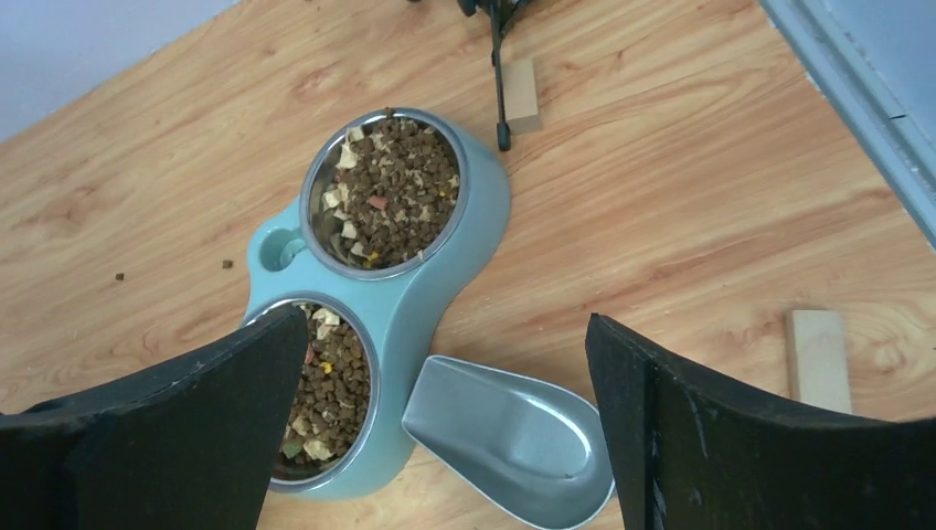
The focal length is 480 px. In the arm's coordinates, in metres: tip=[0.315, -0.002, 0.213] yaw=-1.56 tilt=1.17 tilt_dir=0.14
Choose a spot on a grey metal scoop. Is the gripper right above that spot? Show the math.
Grey metal scoop: pixel (504, 425)
Where the gripper would land: (541, 362)
Gap right in the picture: about -0.026 m
Gap up in the picture: about -0.042 m
Picture right, in the arm's axes = (cos(yaw), sin(yaw)) = (cos(-1.56), sin(-1.56)) = (0.011, -1.000)
Picture up, in the arm's axes = (-sin(yaw), cos(yaw)) = (1.000, 0.011)
Move = gap right * picture right + gap up * picture up = -0.026 * (0.011, -1.000) + (-0.042) * (1.000, 0.011) = (-0.042, 0.026) m
Goal = tip + move = (0.315, -0.002) + (-0.042, 0.026) = (0.273, 0.024) m
Distance to move = sqrt((-0.042)^2 + 0.026^2) = 0.049 m
Lined up (within 0.02 m)? 0.049 >= 0.02, so no
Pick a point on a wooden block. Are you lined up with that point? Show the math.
Wooden block: pixel (817, 359)
Where the gripper would land: (541, 362)
Gap right in the picture: about 0.162 m
Gap up in the picture: about -0.003 m
Picture right, in the arm's axes = (cos(yaw), sin(yaw)) = (cos(-1.56), sin(-1.56)) = (0.011, -1.000)
Picture up, in the arm's axes = (-sin(yaw), cos(yaw)) = (1.000, 0.011)
Move = gap right * picture right + gap up * picture up = 0.162 * (0.011, -1.000) + (-0.003) * (1.000, 0.011) = (-0.001, -0.162) m
Goal = tip + move = (0.315, -0.002) + (-0.001, -0.162) = (0.314, -0.164) m
Distance to move = sqrt((-0.001)^2 + (-0.162)^2) = 0.162 m
Lined up (within 0.02 m)? 0.162 >= 0.02, so no
